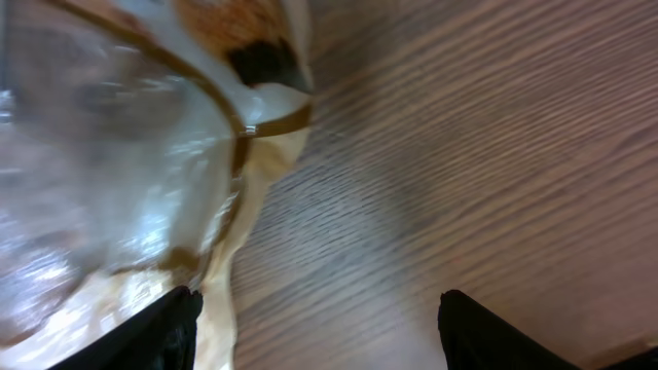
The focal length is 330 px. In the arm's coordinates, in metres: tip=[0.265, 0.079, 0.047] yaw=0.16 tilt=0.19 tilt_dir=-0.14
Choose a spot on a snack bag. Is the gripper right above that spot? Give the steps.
Snack bag: pixel (156, 88)
Going straight down, the gripper lands at: (302, 205)
Error right in the image ≈ -0.046 m
Error up in the image ≈ 0.053 m
Image right, in the arm's axes = (cos(yaw), sin(yaw)) = (cos(0.16), sin(0.16)) = (0.987, 0.159)
Image up, in the arm's axes = (-sin(yaw), cos(yaw)) = (-0.159, 0.987)
Move = error right × image right + error up × image up = -0.046 × (0.987, 0.159) + 0.053 × (-0.159, 0.987) = (-0.054, 0.045) m
New position = tip + move = (0.265, 0.079) + (-0.054, 0.045) = (0.211, 0.124) m
Length of the move = √((-0.054)² + 0.045²) = 0.070 m
Lined up (within 0.02 m)? 0.070 ≥ 0.02, so no
